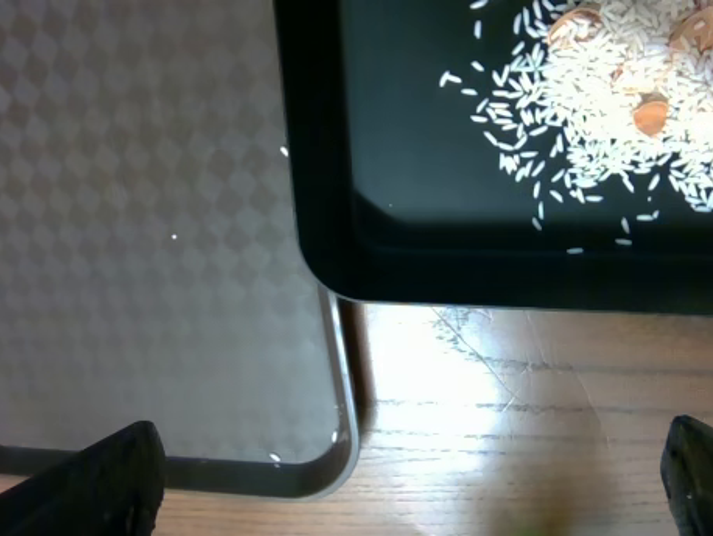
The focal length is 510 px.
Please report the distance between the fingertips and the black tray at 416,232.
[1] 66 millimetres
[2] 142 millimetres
2
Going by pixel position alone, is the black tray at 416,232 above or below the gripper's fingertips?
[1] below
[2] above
2
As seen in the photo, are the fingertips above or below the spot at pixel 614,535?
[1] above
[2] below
1
